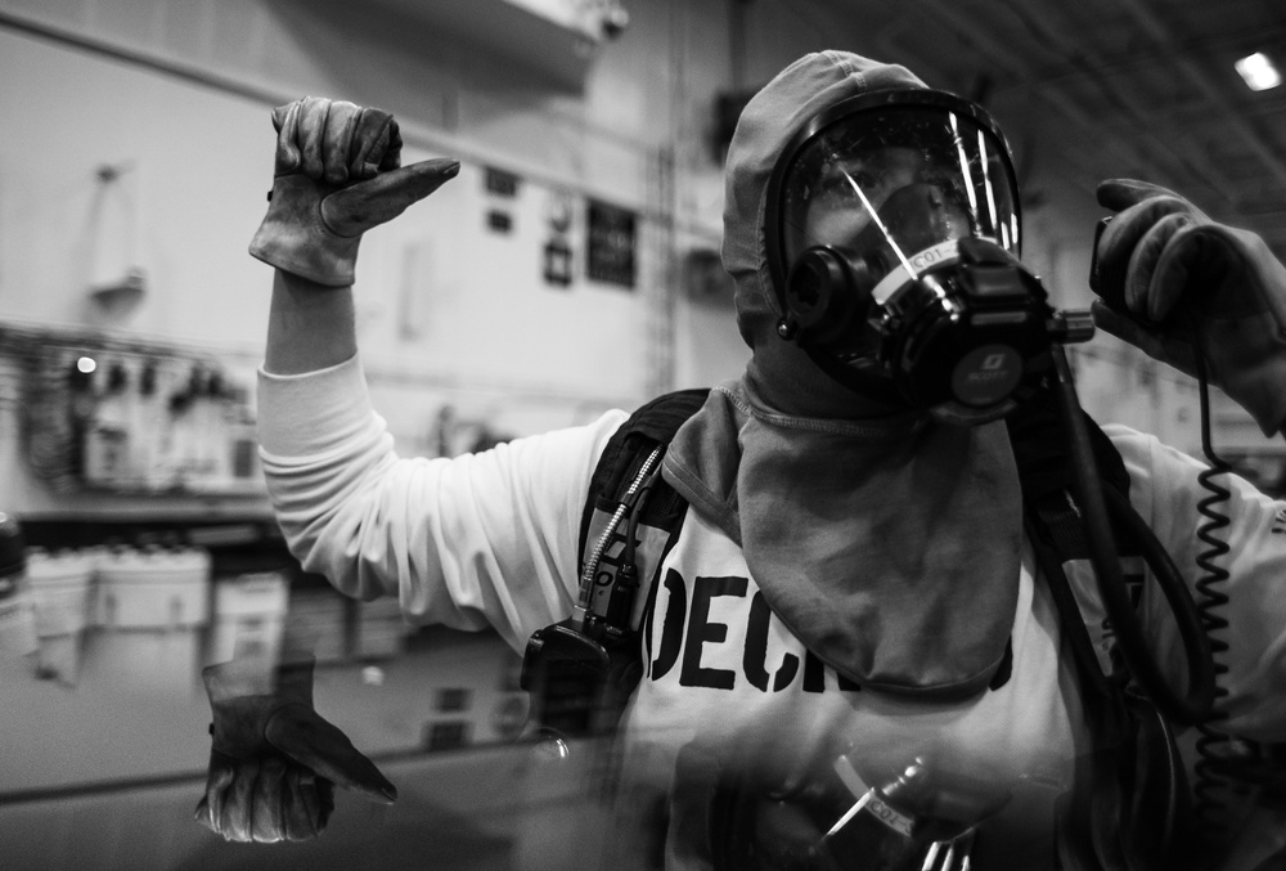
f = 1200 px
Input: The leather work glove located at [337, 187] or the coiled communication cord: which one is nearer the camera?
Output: the coiled communication cord
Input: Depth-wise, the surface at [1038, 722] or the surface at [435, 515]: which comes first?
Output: the surface at [1038, 722]
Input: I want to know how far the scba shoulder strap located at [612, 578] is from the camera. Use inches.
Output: about 39.4 inches
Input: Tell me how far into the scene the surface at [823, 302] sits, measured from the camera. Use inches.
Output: about 34.8 inches
